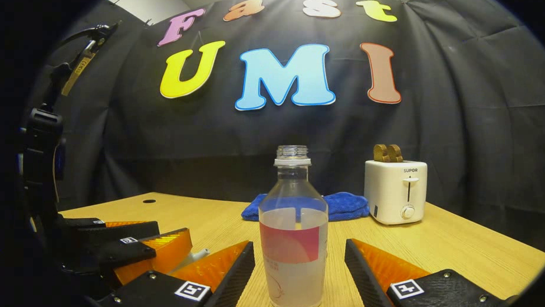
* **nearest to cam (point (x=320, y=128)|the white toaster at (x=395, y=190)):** the white toaster at (x=395, y=190)
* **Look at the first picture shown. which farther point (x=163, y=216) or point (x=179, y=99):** point (x=179, y=99)
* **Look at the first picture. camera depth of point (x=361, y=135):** 585 mm
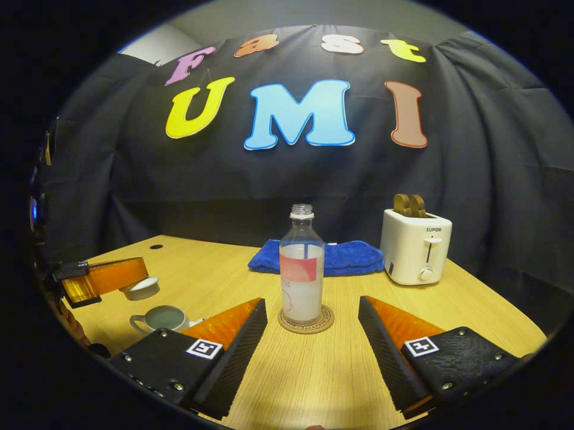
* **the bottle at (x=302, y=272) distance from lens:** 210 mm
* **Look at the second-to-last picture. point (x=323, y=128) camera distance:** 617 mm
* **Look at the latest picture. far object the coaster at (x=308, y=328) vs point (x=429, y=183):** point (x=429, y=183)
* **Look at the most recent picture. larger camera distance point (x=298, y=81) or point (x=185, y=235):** point (x=185, y=235)
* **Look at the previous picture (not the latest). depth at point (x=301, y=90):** 637 mm
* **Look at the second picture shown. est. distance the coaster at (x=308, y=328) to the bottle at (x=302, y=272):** 108 mm
